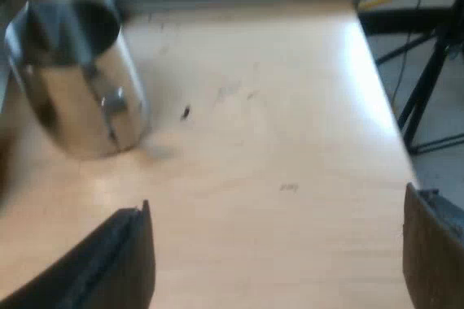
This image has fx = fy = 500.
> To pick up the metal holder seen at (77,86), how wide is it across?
roughly 7.1 centimeters
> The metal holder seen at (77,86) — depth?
The depth is 30.8 centimeters.
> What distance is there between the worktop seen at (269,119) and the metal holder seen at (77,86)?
Best guess: 14.7 centimeters.
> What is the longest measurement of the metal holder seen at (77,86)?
11.2 centimeters or so.
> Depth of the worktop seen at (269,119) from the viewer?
I'd say 39.4 centimeters.
